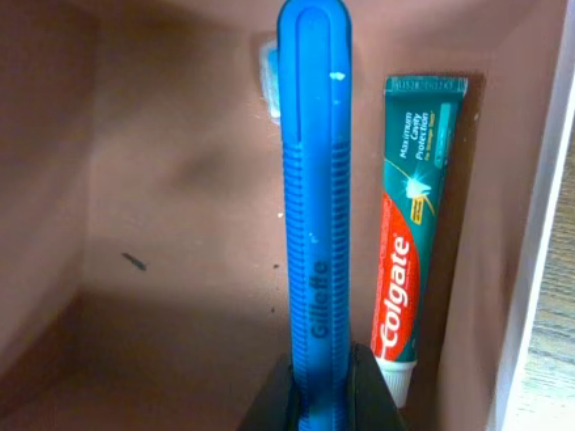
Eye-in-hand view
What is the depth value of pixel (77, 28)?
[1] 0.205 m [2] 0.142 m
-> 1
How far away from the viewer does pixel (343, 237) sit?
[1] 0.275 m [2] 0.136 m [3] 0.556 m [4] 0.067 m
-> 4
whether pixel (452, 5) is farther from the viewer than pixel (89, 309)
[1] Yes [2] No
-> 2
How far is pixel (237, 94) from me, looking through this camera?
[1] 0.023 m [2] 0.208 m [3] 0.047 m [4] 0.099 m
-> 2
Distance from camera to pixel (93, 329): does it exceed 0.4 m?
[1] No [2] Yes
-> 1
